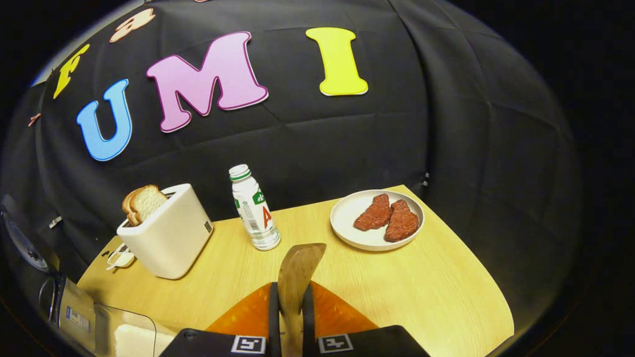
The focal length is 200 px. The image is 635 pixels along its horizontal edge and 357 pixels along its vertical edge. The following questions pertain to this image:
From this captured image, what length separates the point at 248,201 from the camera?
0.34m

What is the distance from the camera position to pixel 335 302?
99 mm

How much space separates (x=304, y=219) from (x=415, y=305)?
0.34m

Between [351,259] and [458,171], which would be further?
[458,171]

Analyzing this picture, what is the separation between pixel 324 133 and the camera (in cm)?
59.4

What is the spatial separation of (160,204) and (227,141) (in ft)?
0.95

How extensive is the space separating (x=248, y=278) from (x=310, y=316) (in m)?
0.29

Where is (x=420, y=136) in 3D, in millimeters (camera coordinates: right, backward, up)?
(392, -667, 188)

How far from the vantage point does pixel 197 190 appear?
0.56m

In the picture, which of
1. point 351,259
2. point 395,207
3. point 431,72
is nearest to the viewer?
point 351,259

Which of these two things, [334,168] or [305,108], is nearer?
[305,108]

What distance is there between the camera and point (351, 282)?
0.906 ft

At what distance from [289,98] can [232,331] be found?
1.935 ft

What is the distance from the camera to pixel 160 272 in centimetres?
28.1

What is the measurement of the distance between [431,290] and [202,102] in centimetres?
73.2

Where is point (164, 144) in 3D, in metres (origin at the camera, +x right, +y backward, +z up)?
(-0.476, -0.483, 0.138)

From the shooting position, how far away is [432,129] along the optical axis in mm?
650

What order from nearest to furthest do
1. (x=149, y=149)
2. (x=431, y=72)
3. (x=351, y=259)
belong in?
(x=351, y=259) < (x=149, y=149) < (x=431, y=72)

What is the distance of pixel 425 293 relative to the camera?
223 millimetres

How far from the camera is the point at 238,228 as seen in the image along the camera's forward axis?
1.587 ft

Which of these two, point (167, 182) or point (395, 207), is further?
point (167, 182)

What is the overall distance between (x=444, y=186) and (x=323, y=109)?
559 mm

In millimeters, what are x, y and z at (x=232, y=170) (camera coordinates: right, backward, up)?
(-153, -334, 19)
